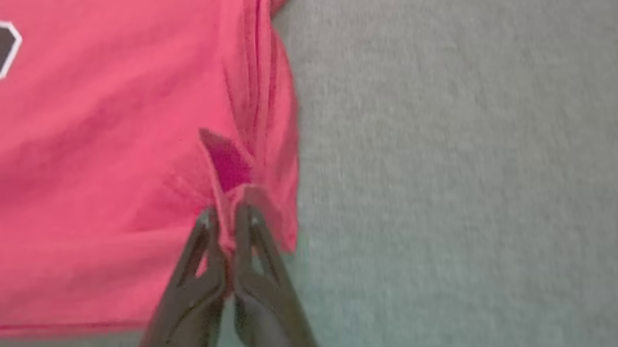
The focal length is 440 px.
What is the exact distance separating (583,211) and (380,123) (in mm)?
87

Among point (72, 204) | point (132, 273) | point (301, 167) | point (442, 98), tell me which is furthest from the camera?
point (442, 98)

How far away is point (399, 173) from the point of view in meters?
0.20

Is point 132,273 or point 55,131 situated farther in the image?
point 55,131

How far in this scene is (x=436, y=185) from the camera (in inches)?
7.69

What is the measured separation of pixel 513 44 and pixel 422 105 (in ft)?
0.20

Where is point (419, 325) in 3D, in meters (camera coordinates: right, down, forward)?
(0.040, 0.056, 0.171)

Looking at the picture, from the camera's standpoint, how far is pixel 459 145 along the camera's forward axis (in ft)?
0.67

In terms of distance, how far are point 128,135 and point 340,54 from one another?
0.11 metres

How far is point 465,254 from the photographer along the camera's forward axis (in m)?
0.18

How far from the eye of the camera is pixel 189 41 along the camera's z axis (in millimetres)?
206

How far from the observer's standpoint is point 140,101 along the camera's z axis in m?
0.19

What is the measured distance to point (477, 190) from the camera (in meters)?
0.20

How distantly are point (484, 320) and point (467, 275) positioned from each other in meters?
0.02

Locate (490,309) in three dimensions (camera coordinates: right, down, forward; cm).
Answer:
(6.6, 5.1, 17.7)

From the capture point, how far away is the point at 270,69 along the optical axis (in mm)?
194

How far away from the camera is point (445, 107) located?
0.21 metres

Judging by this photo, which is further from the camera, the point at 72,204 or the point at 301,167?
the point at 301,167

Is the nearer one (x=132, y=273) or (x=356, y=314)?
(x=132, y=273)

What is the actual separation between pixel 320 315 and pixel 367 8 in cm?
15.6

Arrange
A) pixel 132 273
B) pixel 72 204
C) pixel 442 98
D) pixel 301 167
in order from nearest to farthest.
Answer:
pixel 132 273, pixel 72 204, pixel 301 167, pixel 442 98

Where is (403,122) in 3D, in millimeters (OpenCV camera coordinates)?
(41, -22, 207)

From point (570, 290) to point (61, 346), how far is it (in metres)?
0.19
